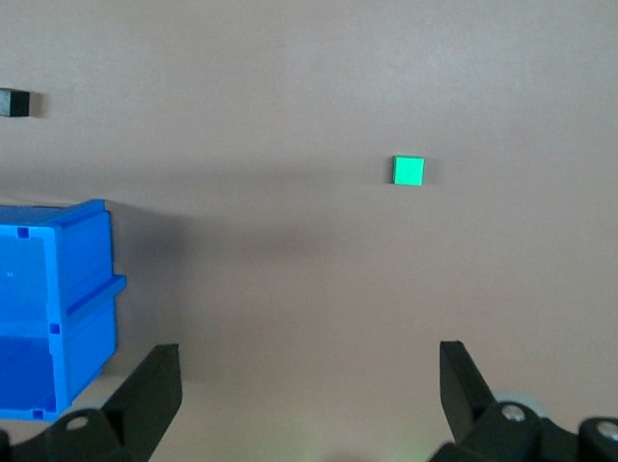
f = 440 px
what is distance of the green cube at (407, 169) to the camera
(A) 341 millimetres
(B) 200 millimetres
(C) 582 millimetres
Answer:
C
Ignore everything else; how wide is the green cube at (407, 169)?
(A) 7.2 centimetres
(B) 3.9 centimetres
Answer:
B
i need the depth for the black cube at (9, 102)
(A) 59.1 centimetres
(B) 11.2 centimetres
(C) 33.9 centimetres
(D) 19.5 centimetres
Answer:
A
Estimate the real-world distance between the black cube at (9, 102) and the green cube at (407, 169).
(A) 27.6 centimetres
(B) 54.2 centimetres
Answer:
B
